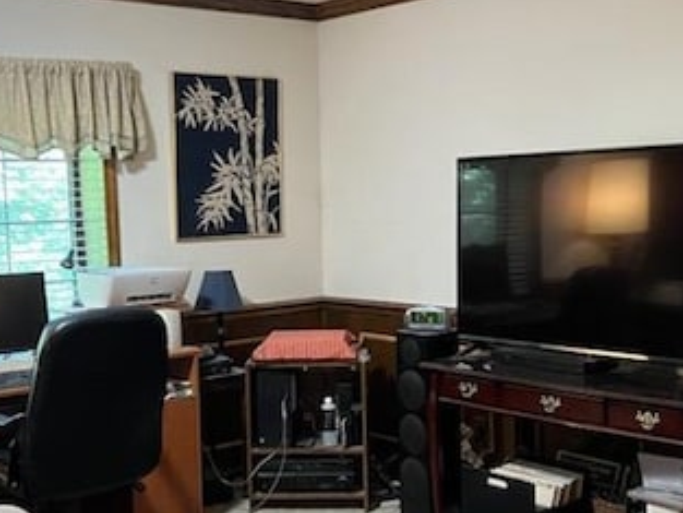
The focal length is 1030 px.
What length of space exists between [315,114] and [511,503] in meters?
2.51

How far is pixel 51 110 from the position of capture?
456cm

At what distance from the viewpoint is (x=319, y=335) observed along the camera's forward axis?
4.87 meters

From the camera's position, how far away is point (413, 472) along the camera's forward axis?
14.4ft

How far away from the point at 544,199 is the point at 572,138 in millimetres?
495

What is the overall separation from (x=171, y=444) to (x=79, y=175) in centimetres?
137

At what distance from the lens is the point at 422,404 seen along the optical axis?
433cm

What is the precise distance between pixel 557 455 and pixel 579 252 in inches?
35.8

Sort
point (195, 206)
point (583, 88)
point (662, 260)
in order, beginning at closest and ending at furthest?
point (662, 260), point (583, 88), point (195, 206)

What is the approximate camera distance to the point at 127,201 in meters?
4.88

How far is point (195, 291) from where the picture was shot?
201 inches

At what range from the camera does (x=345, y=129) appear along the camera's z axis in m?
5.42

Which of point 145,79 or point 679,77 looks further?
point 145,79

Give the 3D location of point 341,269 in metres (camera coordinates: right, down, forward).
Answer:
(0.00, 0.07, 5.51)

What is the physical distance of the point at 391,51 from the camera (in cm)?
513

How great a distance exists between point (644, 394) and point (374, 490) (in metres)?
1.79

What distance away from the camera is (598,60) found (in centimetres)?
425

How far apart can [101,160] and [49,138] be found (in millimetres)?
322

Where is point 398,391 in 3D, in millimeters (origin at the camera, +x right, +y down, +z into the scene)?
(246, 591, 4453)

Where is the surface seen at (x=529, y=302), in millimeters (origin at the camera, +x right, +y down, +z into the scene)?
(744, 184, 4090)

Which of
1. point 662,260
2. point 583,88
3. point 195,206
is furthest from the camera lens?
point 195,206

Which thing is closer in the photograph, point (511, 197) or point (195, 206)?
point (511, 197)

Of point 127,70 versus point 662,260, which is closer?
point 662,260
